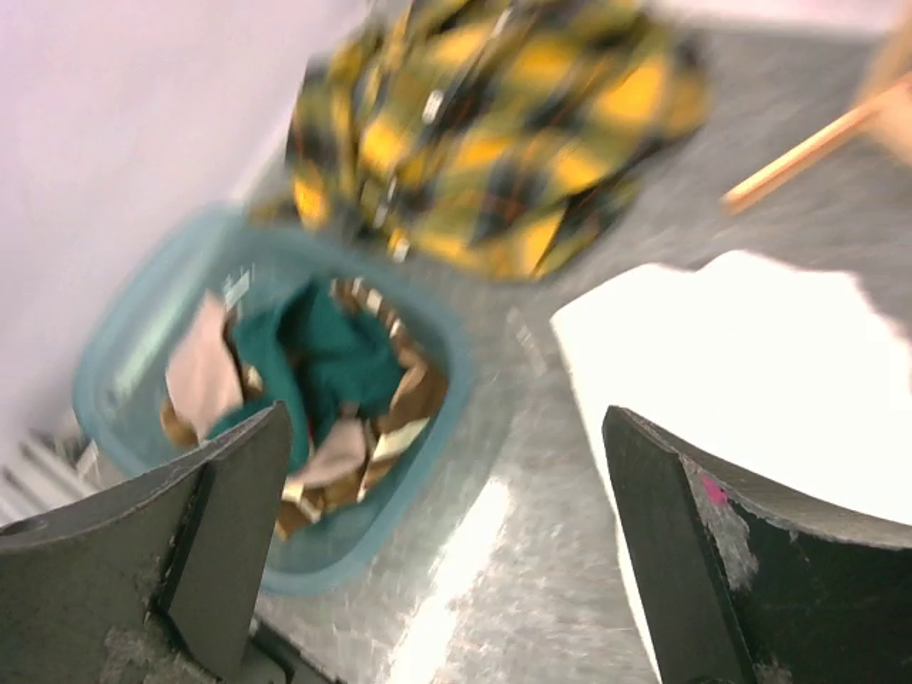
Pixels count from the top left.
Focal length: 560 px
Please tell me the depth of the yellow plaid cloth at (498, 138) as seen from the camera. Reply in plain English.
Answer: 49.3 centimetres from the camera.
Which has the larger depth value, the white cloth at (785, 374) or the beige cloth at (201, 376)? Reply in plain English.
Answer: The beige cloth is further away.
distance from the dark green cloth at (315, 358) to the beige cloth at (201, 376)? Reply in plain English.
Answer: Around 11.9 centimetres.
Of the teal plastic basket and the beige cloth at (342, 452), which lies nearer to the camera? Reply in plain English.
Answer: The beige cloth, it seems.
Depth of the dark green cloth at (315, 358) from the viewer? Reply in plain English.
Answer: Somewhere near 45.6 centimetres.
